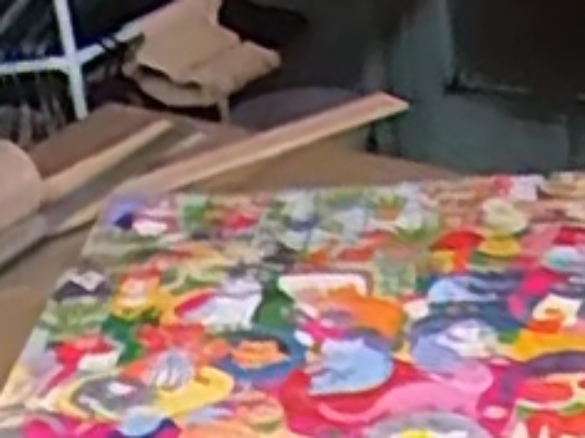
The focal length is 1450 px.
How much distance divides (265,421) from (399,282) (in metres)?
0.23

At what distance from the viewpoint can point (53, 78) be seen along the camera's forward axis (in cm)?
240.2

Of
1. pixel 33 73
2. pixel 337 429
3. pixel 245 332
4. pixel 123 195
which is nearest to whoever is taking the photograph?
pixel 337 429

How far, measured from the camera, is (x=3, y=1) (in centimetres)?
289.3

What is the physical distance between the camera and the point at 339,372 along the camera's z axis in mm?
1130

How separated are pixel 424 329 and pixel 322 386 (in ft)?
0.36

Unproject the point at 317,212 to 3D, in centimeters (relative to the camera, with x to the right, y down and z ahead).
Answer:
(2.4, -0.6, 142.1)

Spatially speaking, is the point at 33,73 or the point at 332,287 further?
the point at 33,73

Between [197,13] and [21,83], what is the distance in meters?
0.32

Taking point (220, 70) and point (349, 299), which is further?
point (220, 70)

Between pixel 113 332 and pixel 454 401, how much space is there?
12.41 inches

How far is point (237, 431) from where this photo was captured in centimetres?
106.4

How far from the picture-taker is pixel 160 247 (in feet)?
4.64

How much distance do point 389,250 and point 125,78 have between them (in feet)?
4.04

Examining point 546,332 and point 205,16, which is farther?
point 205,16

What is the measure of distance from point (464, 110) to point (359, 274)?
1563mm

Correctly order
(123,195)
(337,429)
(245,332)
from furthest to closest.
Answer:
1. (123,195)
2. (245,332)
3. (337,429)

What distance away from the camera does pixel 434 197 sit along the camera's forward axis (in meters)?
1.42

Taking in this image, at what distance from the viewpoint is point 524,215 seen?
53.38 inches

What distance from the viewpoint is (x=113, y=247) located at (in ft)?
4.67

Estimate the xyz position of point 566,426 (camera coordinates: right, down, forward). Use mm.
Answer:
(194, 147, 1022)

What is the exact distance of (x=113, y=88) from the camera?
243.3 centimetres

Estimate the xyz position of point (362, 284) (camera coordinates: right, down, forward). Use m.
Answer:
(0.060, 0.057, 1.249)
